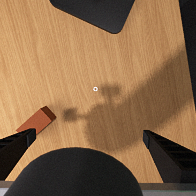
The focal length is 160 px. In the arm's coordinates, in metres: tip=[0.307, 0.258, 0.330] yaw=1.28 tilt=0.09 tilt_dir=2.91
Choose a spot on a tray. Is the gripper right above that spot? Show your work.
Tray: at (102, 8)
Spot straight below the gripper: (97, 99)
Error right in the picture ≈ 0.009 m
Error up in the picture ≈ 0.224 m
Picture right, in the arm's axes = (cos(yaw), sin(yaw)) = (cos(1.28), sin(1.28)) = (0.287, 0.958)
Picture up, in the arm's axes = (-sin(yaw), cos(yaw)) = (-0.958, 0.287)
Move = error right × picture right + error up × picture up = 0.009 × (0.287, 0.958) + 0.224 × (-0.958, 0.287) = (-0.212, 0.073) m
Goal = tip + move = (0.307, 0.258) + (-0.212, 0.073) = (0.095, 0.331) m
Length of the move = √((-0.212)² + 0.073²) = 0.224 m
Lined up (within 0.02 m)? 0.224 ≥ 0.02, so no
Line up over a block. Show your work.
Block: at (38, 120)
Spot straight below the gripper: (97, 99)
Error right in the picture ≈ -0.140 m
Error up in the picture ≈ -0.047 m
Picture right, in the arm's axes = (cos(yaw), sin(yaw)) = (cos(1.28), sin(1.28)) = (0.287, 0.958)
Picture up, in the arm's axes = (-sin(yaw), cos(yaw)) = (-0.958, 0.287)
Move = error right × picture right + error up × picture up = -0.140 × (0.287, 0.958) + (-0.047) × (-0.958, 0.287) = (0.005, -0.148) m
Goal = tip + move = (0.307, 0.258) + (0.005, -0.148) = (0.312, 0.110) m
Length of the move = √(0.005² + (-0.148)²) = 0.148 m
Lined up before the move (within 0.02 m)? 0.148 ≥ 0.02, so no
